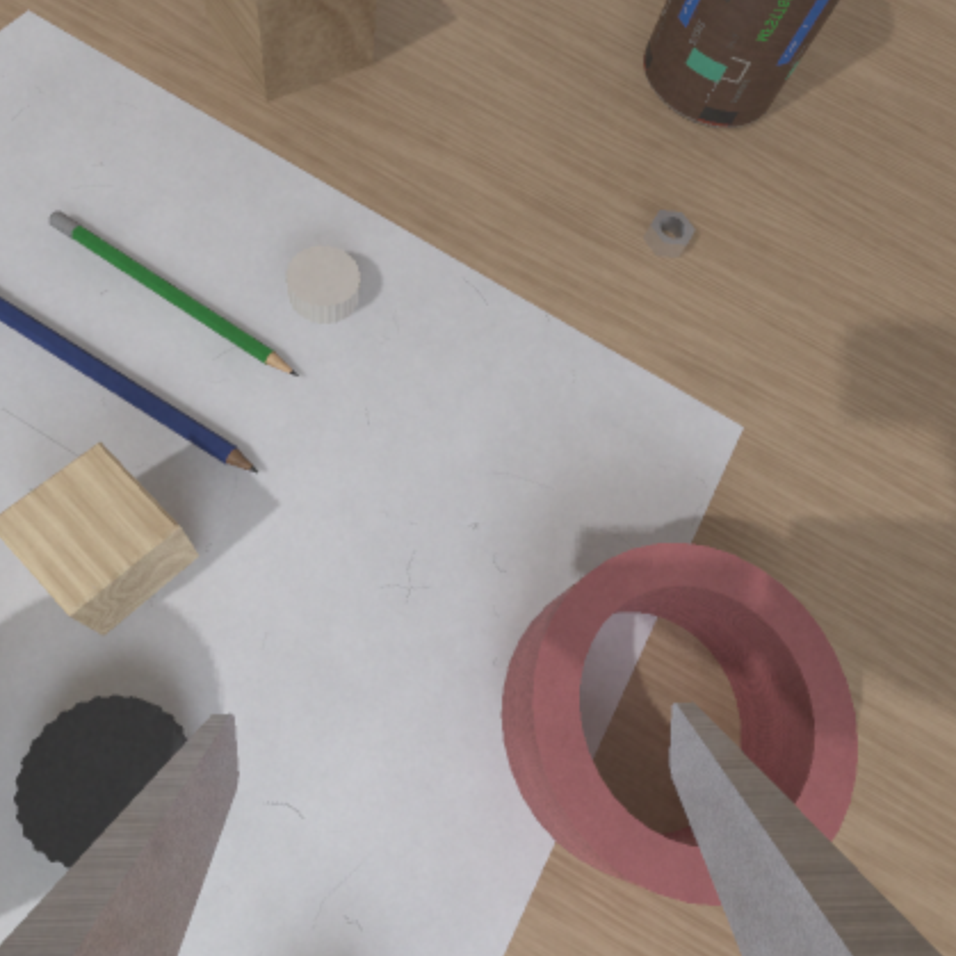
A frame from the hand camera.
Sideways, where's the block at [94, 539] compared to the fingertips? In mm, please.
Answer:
The left-right offset of the block at [94, 539] with respect to the end effector is 109 millimetres left.
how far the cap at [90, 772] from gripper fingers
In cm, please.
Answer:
The gap between the jaw tips and the cap at [90, 772] is about 15.9 centimetres.
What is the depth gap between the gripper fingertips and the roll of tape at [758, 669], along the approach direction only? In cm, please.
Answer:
The axial distance from the jaws to the roll of tape at [758, 669] is 12.8 centimetres.
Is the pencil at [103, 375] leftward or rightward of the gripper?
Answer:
To grasp the pencil at [103, 375], the jaws have to slide left.
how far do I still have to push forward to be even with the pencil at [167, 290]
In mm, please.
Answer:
To be level with the pencil at [167, 290], the gripper must still advance 199 millimetres.
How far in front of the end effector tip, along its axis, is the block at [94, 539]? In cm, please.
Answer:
The along-axis distance from the fingertips to the block at [94, 539] works out to 11.0 centimetres.
